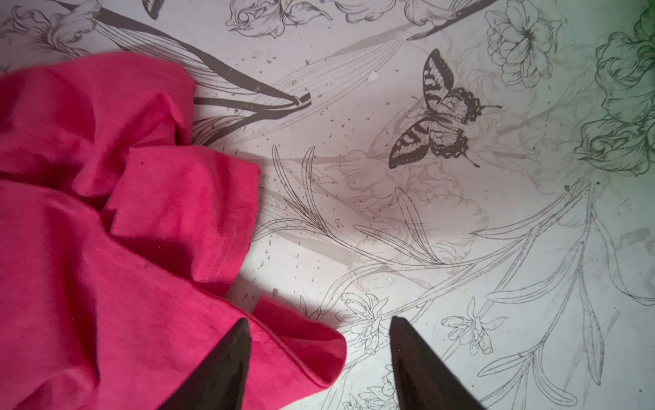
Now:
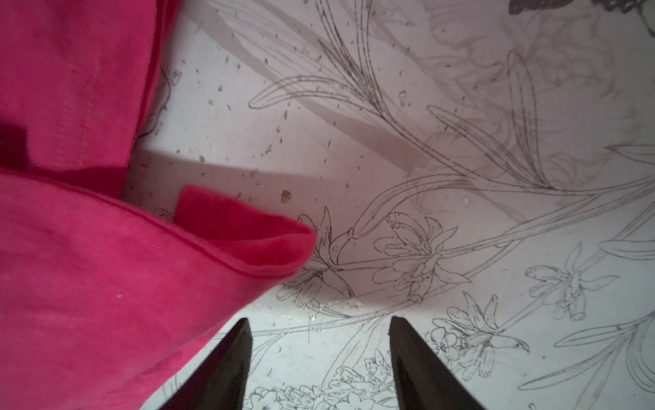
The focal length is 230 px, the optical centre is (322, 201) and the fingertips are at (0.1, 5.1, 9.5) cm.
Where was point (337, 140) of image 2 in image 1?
[303, 253]
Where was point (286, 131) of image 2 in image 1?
[271, 252]
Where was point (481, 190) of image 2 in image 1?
[398, 271]
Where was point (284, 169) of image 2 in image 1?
[272, 275]
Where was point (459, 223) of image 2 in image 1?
[388, 295]
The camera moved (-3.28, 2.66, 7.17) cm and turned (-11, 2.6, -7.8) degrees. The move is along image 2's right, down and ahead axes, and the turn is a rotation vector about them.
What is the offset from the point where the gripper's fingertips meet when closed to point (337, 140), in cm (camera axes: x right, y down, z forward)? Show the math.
In image 1: (303, 253)
Lens distortion: small, but non-square pixels can throw off triangulation
Depth ≈ 10.8 cm
Right of the camera ≈ 0.7 cm
Down from the camera ≈ -2.7 cm
From the fingertips = (right, down, depth) - fingertips = (0.7, -2.7, 10.8) - (0.1, 5.1, 9.5) = (0.6, -7.8, 1.3) cm
Between the fingers? no
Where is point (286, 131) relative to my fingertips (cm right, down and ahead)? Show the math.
In image 1: (271, 252)
Lens distortion: small, but non-square pixels can throw off triangulation
Depth ≈ 10.7 cm
Right of the camera ≈ -1.7 cm
Down from the camera ≈ -3.0 cm
From the fingertips = (right, down, depth) - fingertips = (-1.7, -3.0, 10.7) - (0.1, 5.1, 9.5) = (-1.8, -8.1, 1.2) cm
Between the fingers? no
